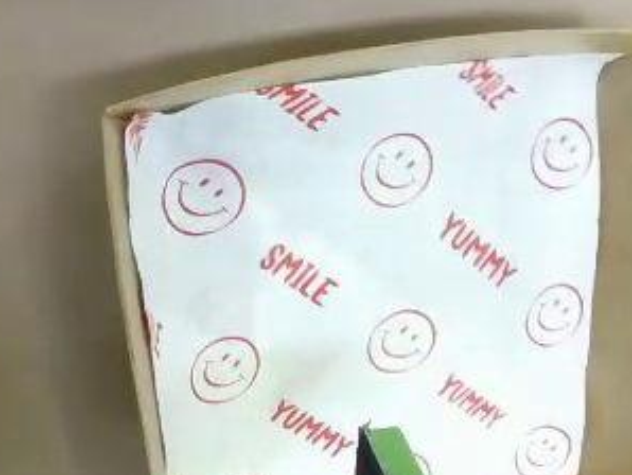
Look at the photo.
- Need the farther of the surface at (x=145, y=24) and the smiley-print paper near (x=387, y=308) from the camera.
= smiley-print paper near (x=387, y=308)
- How far off is the surface at (x=264, y=249) from whoever took this picture in mm? Digits only.
= 174
- Please tell me the depth of the surface at (x=630, y=13) as seen from the camera. (Unit: mm) Digits only.
= 188
- How far back from the lens is the surface at (x=215, y=291) in mm? Digits only.
= 172
- Along the viewing direction, how far away is the surface at (x=132, y=285) in mm? Digits only.
= 151
- Please tell me the depth of the surface at (x=577, y=465) as seen from the camera. (Unit: mm) Digits only.
= 233
- What distance separates the surface at (x=291, y=433) from the camera in mm? Digits only.
= 197
